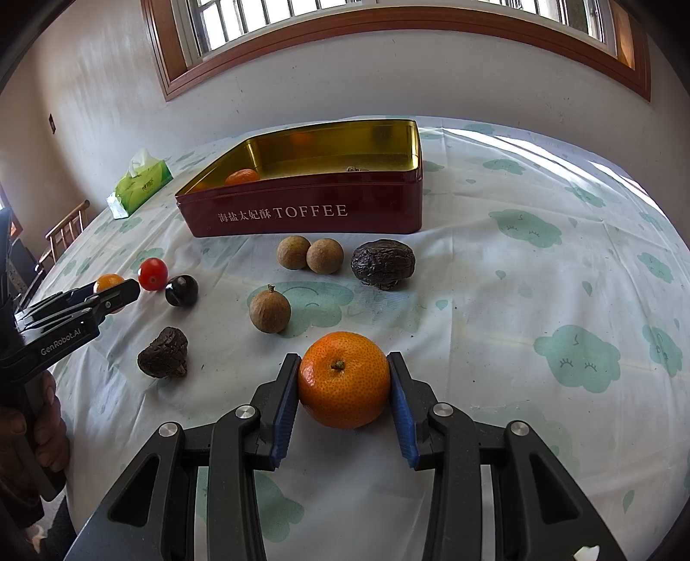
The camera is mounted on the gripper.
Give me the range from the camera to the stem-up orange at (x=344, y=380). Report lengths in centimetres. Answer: 9.4 centimetres.
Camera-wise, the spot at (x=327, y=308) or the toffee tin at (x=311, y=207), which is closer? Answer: The spot at (x=327, y=308).
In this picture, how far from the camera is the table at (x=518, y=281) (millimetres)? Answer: 148 millimetres.
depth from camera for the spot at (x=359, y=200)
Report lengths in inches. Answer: 7.2 inches.
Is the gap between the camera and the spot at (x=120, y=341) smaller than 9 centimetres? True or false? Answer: False.
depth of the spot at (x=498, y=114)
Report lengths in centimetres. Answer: 44.0 centimetres.
